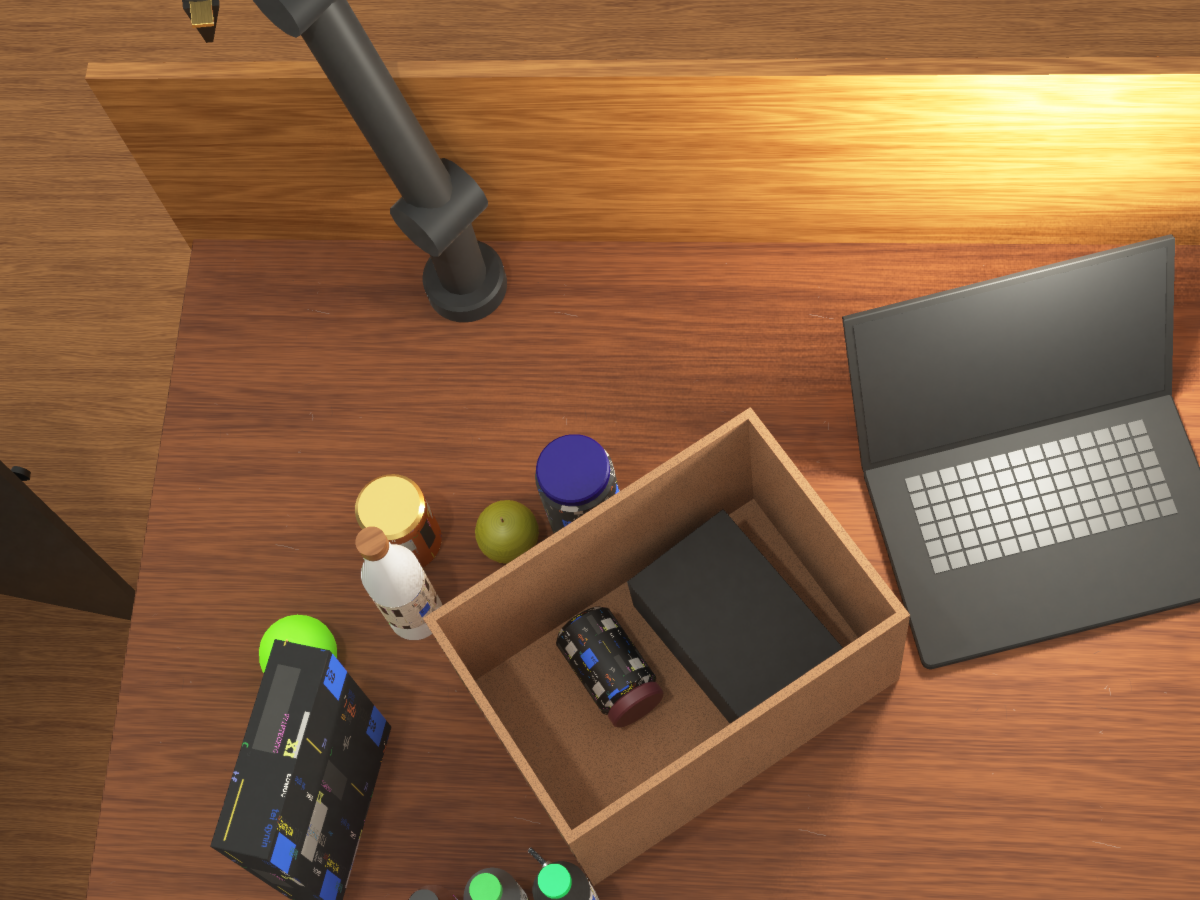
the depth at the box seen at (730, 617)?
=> 1.91 m
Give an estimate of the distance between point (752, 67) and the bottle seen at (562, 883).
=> 0.81 m
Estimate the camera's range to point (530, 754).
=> 1.96 m
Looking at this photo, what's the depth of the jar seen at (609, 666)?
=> 1.92 m
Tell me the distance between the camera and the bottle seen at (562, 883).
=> 1.74 m
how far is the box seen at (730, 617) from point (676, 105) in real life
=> 0.52 m
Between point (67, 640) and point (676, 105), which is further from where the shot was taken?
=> Point (67, 640)
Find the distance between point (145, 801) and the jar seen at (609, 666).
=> 0.52 m
